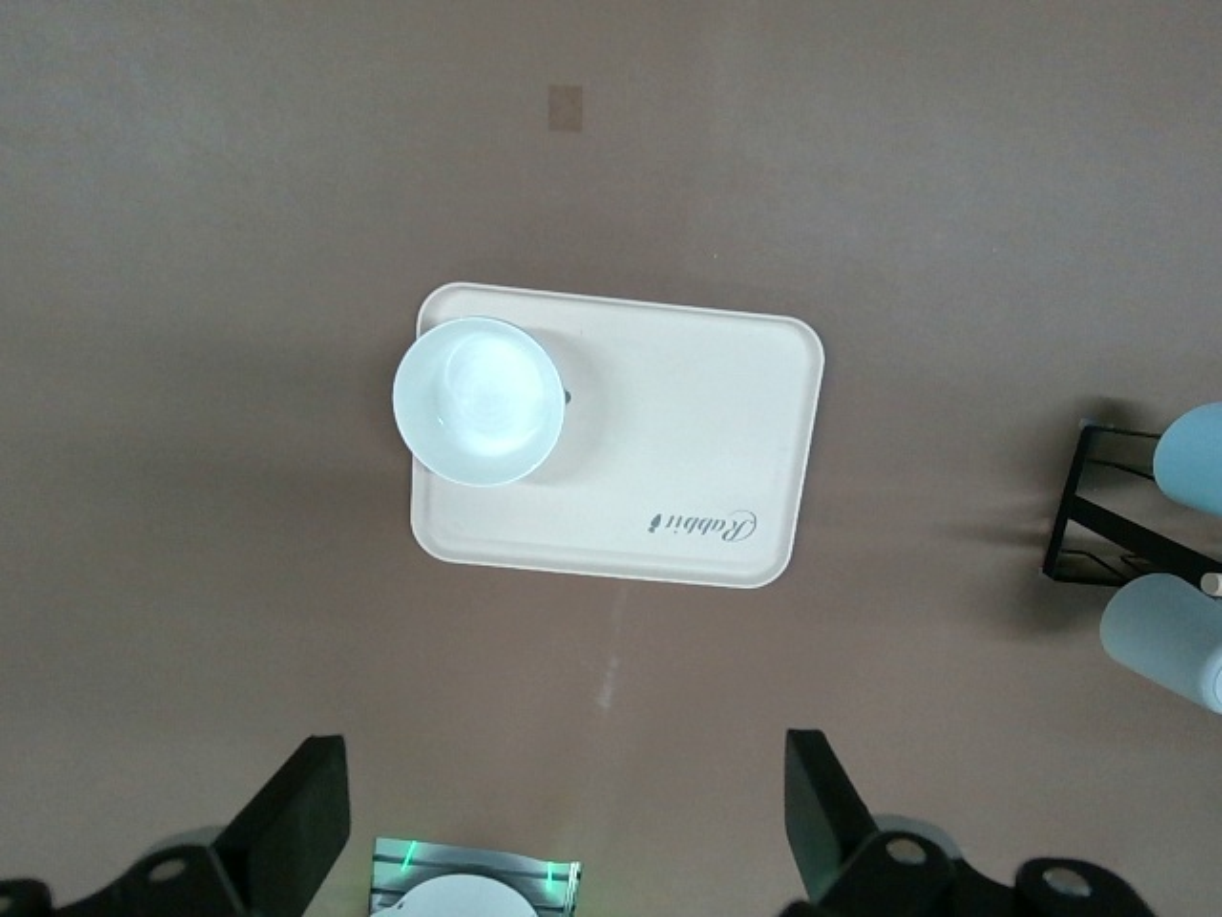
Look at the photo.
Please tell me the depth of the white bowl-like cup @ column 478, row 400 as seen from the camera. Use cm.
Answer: 55.4 cm
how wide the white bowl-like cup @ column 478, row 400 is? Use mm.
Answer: 118 mm
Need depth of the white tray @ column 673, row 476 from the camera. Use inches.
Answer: 23.2 in
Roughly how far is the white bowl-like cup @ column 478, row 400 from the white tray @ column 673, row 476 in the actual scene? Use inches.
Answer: 6.4 in
